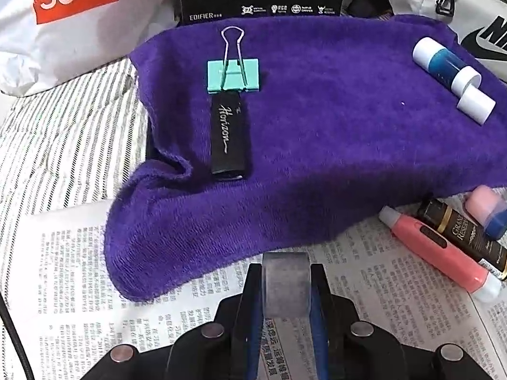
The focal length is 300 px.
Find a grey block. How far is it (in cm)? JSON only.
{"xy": [285, 284], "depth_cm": 11.5}
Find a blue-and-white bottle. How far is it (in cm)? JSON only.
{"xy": [444, 65], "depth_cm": 25.0}
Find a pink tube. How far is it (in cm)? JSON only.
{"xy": [439, 253], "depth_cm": 14.6}
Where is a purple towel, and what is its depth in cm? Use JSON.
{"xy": [337, 132], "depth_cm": 20.7}
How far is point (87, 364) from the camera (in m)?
0.108
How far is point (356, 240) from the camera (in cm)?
16.3
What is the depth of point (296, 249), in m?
0.158
